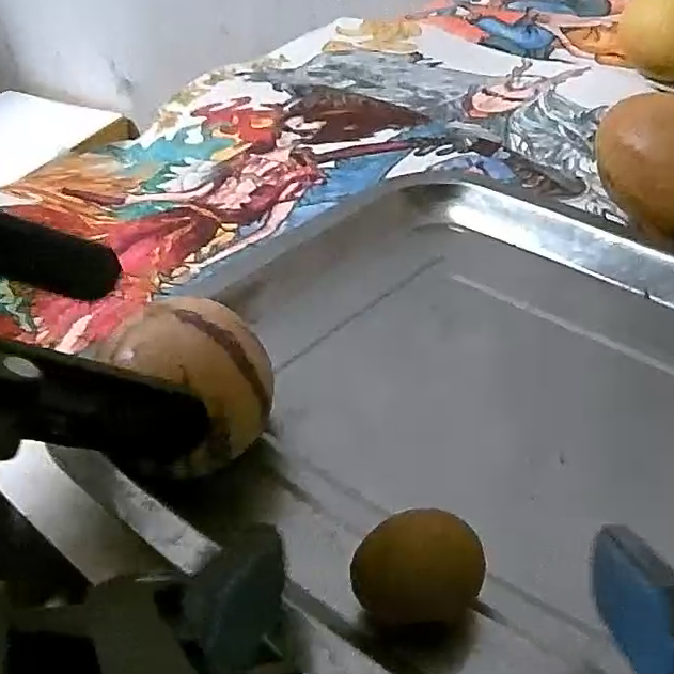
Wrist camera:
Locate a small brown fruit and estimate the distance from the camera (centimeters). -> 416,568, 16.7 centimetres
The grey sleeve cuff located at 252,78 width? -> I can't see the grey sleeve cuff here.
